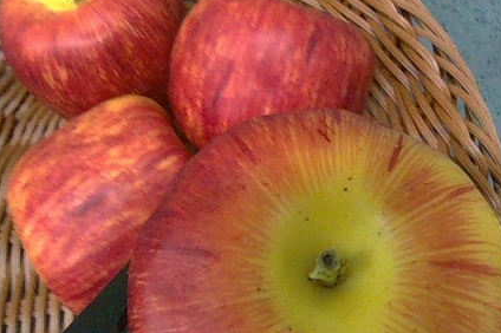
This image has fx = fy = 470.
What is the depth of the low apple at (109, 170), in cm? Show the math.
Real size ≈ 5.7 cm
Edge pixels: (28, 257), (165, 112)
Size in pixels = √((165 - 28)² + (257 - 112)²) = 199 px
Depth = focal length · real size / size in pixels = 470 · 5.7 / 199 = 13.5 cm
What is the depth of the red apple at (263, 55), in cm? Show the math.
Real size ≈ 6.2 cm
Edge pixels: (170, 76), (361, 35)
Size in pixels = √((361 - 170)² + (76 - 35)²) = 195 px
Depth = focal length · real size / size in pixels = 470 · 6.2 / 195 = 14.9 cm
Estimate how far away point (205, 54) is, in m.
0.14
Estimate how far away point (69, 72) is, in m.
0.16
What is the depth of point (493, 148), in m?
0.15
